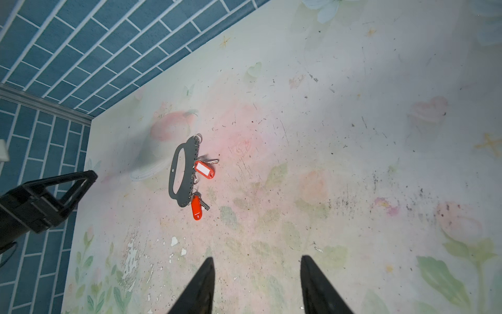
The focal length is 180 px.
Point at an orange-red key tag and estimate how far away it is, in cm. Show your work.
Position in the image: (203, 168)
Edge pixels: (194, 162), (214, 176)
Span in pixels = sqrt((214 - 194)^2 + (176 - 162)^2) = 24 px
Physical span: about 5.4 cm
Depth = focal length * physical span / span in pixels = 180 * 5.4 / 24 = 40.5 cm
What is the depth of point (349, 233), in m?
0.24
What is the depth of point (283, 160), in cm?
30.8
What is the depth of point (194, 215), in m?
0.37
